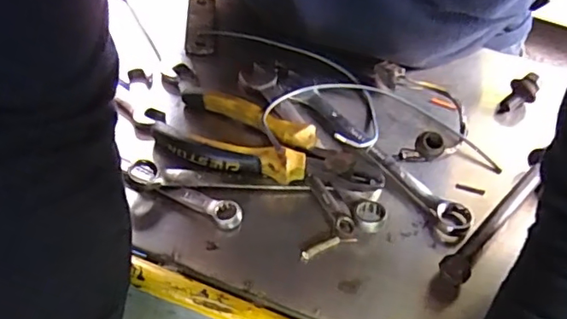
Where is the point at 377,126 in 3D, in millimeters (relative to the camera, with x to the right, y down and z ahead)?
(73, -25, 422)

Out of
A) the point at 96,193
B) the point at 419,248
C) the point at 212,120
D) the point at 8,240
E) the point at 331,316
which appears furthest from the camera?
the point at 212,120

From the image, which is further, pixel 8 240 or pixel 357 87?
pixel 357 87

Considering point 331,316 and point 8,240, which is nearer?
point 8,240

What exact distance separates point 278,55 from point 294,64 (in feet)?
0.050

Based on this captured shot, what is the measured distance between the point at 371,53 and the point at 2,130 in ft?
0.873

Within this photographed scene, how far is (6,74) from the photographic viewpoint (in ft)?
0.810

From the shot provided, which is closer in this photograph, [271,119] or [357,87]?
[271,119]

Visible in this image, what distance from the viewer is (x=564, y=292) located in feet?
0.834

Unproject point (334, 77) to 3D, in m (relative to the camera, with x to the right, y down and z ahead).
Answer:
(0.041, -0.067, 0.440)

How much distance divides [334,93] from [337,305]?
17.8 cm

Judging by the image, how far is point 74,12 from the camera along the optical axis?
25.7cm

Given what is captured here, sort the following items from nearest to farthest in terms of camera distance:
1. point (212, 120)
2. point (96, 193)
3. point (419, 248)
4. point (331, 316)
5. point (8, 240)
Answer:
point (8, 240) < point (96, 193) < point (331, 316) < point (419, 248) < point (212, 120)

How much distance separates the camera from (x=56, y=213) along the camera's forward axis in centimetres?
26.8

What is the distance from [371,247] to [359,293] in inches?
1.42

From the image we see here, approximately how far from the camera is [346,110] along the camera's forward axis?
422mm

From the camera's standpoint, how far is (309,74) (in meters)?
0.440

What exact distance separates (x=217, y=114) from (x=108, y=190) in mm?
135

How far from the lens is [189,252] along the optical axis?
334mm

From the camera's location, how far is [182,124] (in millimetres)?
403

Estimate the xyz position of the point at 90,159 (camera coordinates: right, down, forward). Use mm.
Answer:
(-101, 0, 286)

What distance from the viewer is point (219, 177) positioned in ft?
1.186

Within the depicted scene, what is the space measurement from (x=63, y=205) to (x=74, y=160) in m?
0.024
